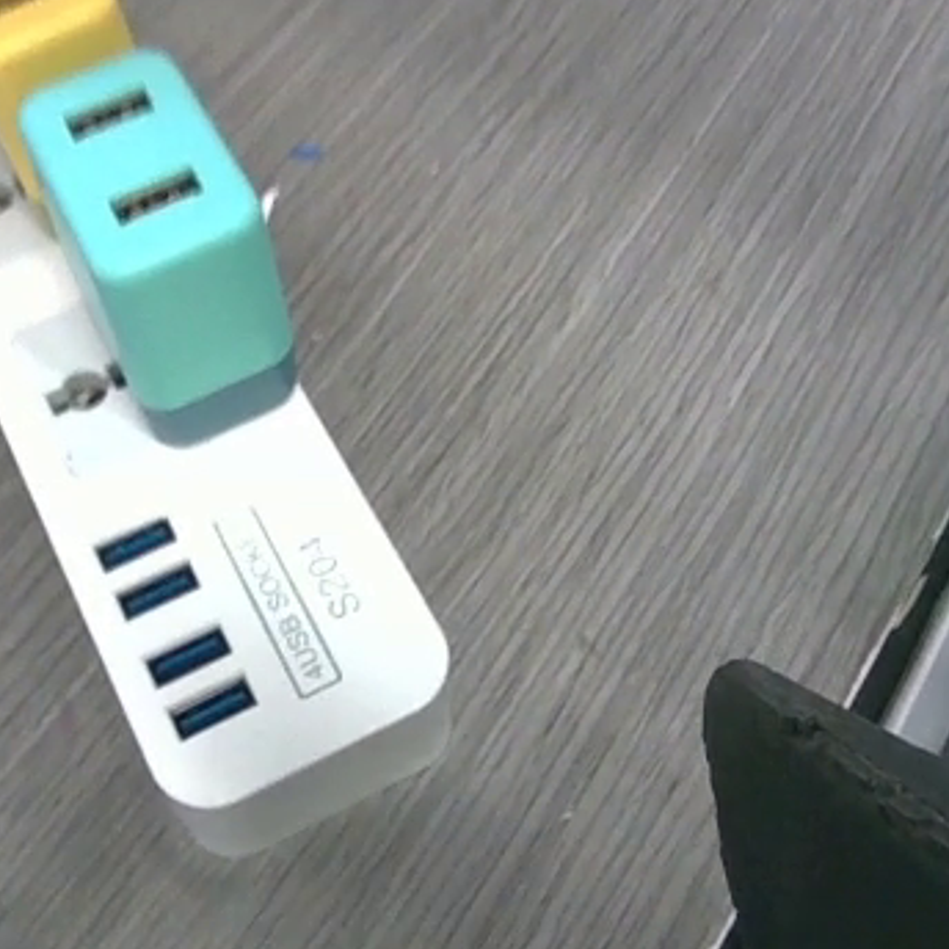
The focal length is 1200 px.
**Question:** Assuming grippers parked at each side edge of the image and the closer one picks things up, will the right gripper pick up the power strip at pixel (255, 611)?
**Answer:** No.

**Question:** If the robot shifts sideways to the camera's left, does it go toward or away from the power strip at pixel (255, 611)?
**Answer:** Toward.

